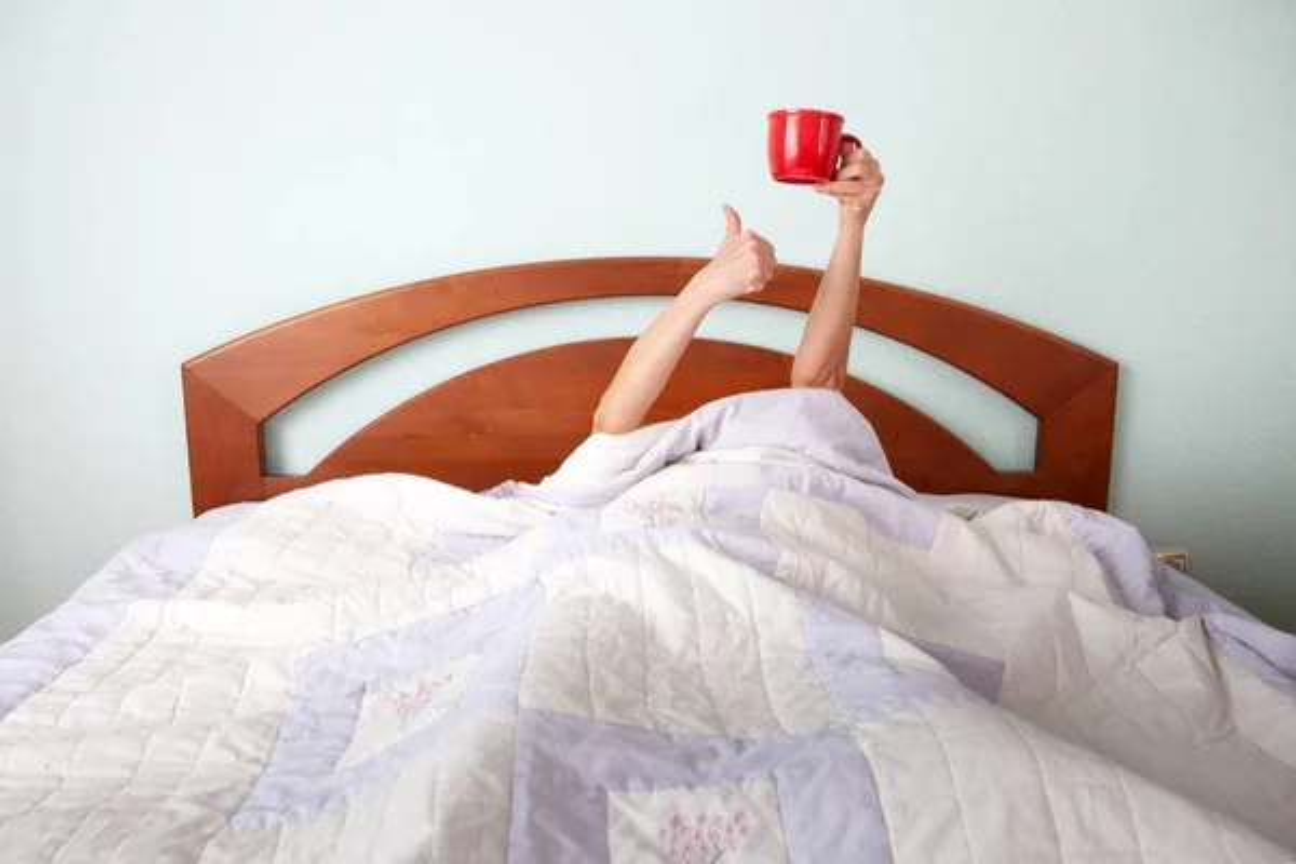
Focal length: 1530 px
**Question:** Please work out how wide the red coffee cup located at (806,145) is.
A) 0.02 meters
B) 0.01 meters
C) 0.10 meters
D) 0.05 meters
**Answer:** C

